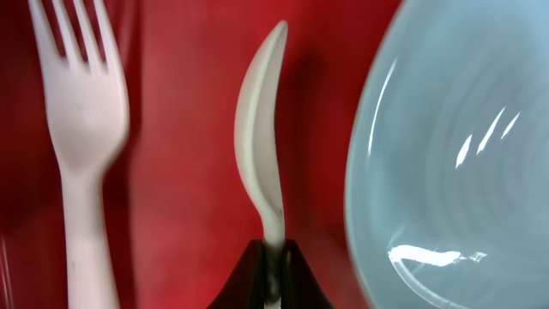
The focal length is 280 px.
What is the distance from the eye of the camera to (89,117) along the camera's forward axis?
8.7 cm

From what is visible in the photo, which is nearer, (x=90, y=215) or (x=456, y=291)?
(x=90, y=215)

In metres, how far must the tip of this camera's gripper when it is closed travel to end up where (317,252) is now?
0.026

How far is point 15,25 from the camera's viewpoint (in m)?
0.081

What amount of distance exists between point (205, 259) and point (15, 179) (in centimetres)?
6.9

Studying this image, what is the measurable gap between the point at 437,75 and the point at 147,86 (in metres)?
0.098

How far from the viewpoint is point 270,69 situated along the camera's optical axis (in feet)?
0.270

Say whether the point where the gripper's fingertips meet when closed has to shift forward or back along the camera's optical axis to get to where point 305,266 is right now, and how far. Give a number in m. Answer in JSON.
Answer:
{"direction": "back", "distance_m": 0.023}

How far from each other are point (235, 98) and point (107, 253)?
0.073 meters

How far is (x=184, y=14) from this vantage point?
0.287ft

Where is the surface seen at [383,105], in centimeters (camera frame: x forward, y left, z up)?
(9.4, -3.7, 1.7)

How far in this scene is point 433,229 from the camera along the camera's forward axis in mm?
110

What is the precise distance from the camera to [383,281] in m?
0.113

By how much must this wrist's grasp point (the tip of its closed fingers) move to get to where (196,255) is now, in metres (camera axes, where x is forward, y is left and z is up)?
(0.014, 0.030, -0.006)

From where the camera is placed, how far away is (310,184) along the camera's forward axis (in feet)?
0.344

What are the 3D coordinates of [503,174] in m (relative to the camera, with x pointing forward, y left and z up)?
(0.109, -0.090, -0.008)

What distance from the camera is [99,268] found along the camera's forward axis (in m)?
0.100

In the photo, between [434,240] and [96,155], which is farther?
[434,240]

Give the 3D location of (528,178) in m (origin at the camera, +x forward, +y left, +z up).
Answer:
(0.110, -0.101, -0.009)

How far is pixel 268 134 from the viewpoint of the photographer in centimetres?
8.8

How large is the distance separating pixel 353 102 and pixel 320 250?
6.0 cm

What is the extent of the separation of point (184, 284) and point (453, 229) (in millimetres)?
112

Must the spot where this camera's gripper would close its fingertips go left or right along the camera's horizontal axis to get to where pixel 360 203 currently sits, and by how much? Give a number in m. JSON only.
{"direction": "right", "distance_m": 0.033}

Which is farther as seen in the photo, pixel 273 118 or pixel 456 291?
pixel 456 291
